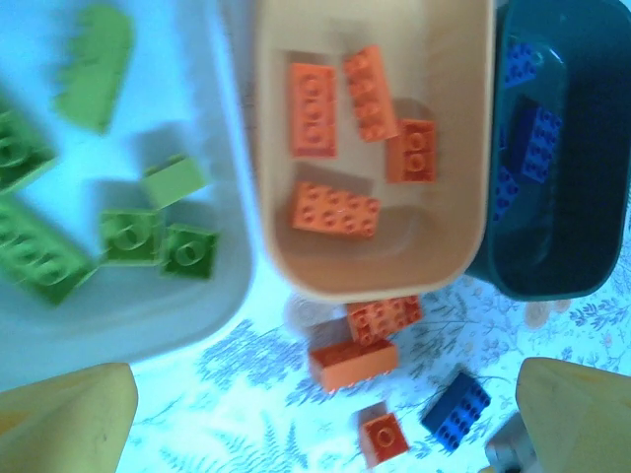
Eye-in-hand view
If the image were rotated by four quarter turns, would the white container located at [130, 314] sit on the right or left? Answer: Left.
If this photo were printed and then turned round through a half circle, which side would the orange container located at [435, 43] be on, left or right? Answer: Left.
